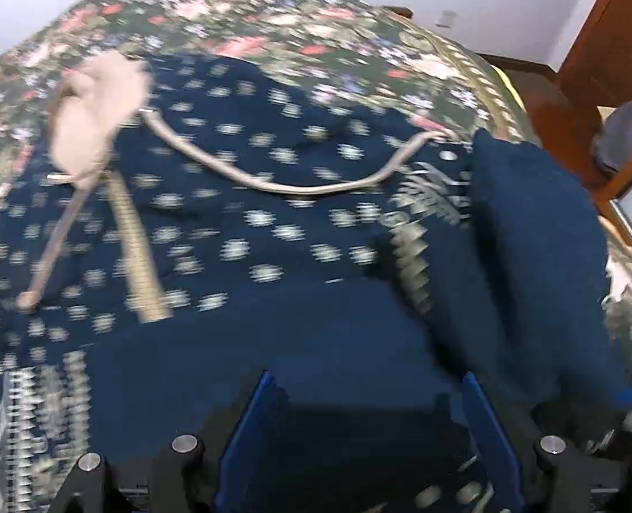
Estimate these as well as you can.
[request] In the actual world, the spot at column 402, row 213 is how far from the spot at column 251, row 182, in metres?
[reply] It comes to 0.090 m.
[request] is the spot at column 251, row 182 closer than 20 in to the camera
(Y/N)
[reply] Y
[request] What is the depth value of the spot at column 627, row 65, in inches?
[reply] I'd say 40.8 in.
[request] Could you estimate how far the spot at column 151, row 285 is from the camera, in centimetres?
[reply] It's about 19.0 cm away.
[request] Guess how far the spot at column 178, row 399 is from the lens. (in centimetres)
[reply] Approximately 16.2 cm.
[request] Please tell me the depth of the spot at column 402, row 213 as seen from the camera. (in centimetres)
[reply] Looks like 20.2 cm.
